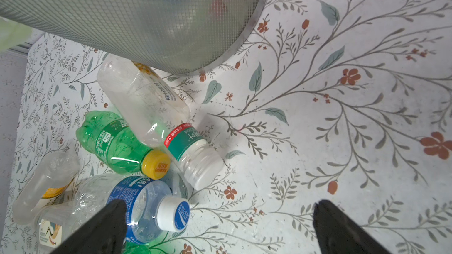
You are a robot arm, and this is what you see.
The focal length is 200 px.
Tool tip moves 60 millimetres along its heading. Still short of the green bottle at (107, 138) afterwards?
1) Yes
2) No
1
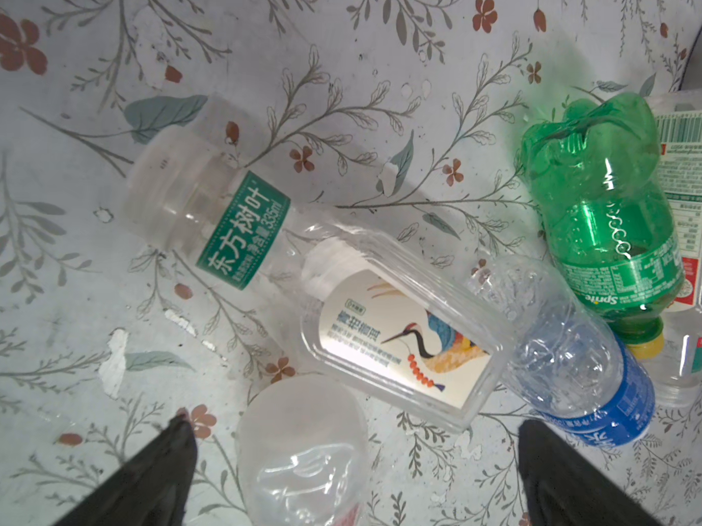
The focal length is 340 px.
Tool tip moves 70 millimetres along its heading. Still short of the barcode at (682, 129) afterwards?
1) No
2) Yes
2
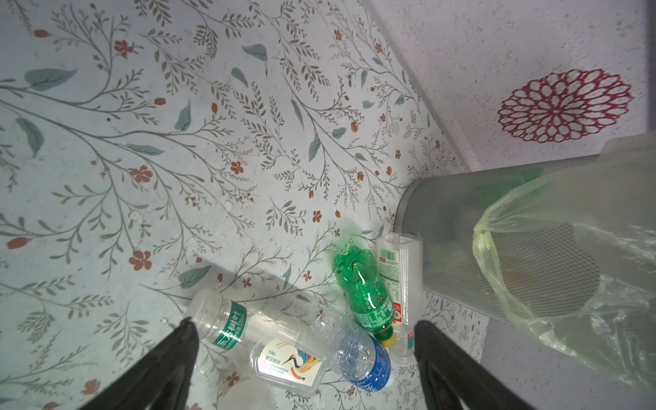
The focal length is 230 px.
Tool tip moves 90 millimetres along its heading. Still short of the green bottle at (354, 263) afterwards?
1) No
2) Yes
2
